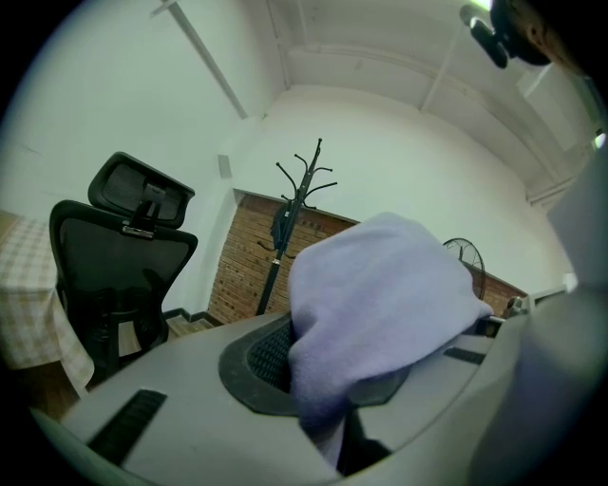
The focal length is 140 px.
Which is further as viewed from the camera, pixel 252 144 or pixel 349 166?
pixel 252 144

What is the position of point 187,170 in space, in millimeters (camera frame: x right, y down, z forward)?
(-914, -550, 846)

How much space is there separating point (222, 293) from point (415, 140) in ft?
8.07

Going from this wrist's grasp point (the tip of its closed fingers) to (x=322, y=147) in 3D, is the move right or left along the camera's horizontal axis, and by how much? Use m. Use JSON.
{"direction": "right", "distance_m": 0.134}

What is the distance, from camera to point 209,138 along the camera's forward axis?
896mm

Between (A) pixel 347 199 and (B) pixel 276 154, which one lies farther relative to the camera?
(B) pixel 276 154

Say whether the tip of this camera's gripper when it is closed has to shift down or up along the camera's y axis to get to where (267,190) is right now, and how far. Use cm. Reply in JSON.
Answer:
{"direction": "up", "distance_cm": 49.7}

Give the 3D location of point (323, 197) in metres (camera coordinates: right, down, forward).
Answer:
(0.131, -0.344, 1.089)

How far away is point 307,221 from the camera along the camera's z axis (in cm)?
123.4

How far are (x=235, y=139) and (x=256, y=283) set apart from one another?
1344mm

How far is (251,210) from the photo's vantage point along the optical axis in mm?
1338

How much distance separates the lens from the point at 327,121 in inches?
46.76

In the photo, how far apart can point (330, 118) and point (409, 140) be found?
2.725 feet

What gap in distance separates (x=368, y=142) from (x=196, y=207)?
1625 millimetres

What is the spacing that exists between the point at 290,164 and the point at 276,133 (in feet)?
1.52

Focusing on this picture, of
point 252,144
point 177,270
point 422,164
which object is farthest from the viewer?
point 252,144

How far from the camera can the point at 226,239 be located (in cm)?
133.6

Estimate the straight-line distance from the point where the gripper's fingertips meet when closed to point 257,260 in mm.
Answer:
1235

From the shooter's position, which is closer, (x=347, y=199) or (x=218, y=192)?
(x=347, y=199)

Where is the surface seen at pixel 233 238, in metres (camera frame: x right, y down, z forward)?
(-0.725, -0.030, 1.325)

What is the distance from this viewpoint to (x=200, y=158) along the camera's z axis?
91.2cm

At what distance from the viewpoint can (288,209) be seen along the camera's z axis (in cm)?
82.4

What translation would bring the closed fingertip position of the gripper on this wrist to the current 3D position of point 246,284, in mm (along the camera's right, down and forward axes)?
(-564, 341, 1130)

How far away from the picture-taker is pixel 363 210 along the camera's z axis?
1027mm

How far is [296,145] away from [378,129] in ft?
2.71

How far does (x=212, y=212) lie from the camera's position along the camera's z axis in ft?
3.84

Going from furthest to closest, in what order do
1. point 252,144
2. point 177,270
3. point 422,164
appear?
point 252,144 > point 422,164 > point 177,270
